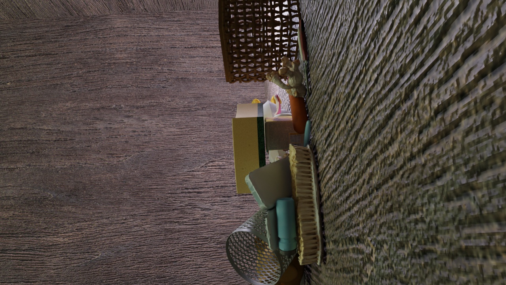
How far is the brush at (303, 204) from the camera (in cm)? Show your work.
Edge pixels: (300, 146), (312, 263)
Real size across the line of sight ≈ 26.4 cm
Size in pixels = √((312 - 300)² + (263 - 146)²) = 118 px
Focal length ≈ 360 px
Distance = focal length · real size / size in pixels = 360 · 26.4 / 118 = 80.5 cm
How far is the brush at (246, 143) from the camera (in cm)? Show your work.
Edge pixels: (246, 103), (250, 193)
Real size across the line of sight ≈ 24.6 cm
Size in pixels = √((250 - 246)² + (193 - 103)²) = 90 px
Distance = focal length · real size / size in pixels = 360 · 24.6 / 90 = 98.4 cm
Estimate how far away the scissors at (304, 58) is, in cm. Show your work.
Edge pixels: (299, 20), (308, 96)
Real size across the line of sight ≈ 18.3 cm
Size in pixels = √((308 - 299)² + (96 - 20)²) = 77 px
Distance = focal length · real size / size in pixels = 360 · 18.3 / 77 = 85.6 cm
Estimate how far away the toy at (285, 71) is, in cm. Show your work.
Edge pixels: (288, 58), (288, 94)
Real size across the line of sight ≈ 9.1 cm
Size in pixels = 94 - 58 = 36 px
Distance = focal length · real size / size in pixels = 360 · 9.1 / 36 = 91.0 cm
